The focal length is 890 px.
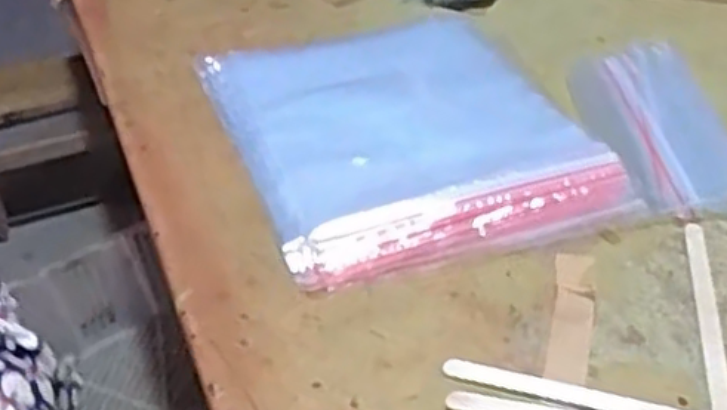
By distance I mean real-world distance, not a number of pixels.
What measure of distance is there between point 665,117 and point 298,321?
25.9 cm

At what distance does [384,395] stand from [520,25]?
0.386 m

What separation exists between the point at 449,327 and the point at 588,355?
0.216ft

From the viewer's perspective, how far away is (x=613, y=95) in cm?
54.7

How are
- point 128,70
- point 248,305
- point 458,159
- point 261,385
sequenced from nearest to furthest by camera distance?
1. point 261,385
2. point 248,305
3. point 458,159
4. point 128,70

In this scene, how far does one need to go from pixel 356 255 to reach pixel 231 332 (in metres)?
0.071

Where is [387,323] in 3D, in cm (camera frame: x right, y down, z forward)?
(1.2, 5.5, 41.2)

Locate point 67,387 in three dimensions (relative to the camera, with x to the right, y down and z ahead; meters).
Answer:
(-0.126, 0.080, 0.412)

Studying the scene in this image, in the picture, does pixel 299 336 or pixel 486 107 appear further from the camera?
pixel 486 107

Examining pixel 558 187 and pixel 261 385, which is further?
pixel 558 187

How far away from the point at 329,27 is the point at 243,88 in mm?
127

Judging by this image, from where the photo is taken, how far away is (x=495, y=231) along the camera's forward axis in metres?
0.448

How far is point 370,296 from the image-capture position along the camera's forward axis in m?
0.428

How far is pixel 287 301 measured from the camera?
0.431 meters

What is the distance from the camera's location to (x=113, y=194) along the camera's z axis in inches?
72.70

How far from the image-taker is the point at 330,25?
0.708m

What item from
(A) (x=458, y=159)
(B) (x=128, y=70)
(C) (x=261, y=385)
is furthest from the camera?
(B) (x=128, y=70)

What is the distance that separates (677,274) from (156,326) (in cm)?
121.2

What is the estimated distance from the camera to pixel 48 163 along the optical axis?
184.7 centimetres

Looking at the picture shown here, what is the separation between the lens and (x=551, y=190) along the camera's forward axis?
1.518ft

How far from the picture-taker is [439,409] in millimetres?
367

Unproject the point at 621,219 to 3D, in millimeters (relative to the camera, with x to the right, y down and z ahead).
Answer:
(135, 8, 449)

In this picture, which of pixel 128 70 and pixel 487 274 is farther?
pixel 128 70
